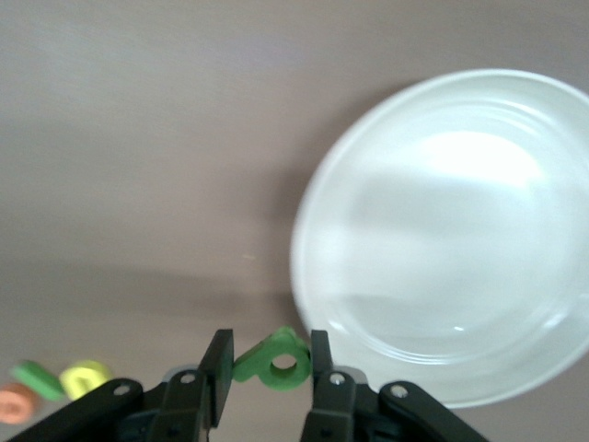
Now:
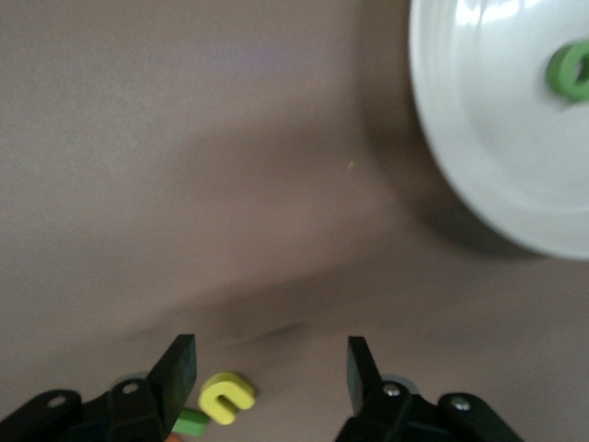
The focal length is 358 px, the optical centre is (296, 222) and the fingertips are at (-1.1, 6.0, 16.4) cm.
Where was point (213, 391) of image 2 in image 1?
[76, 372]
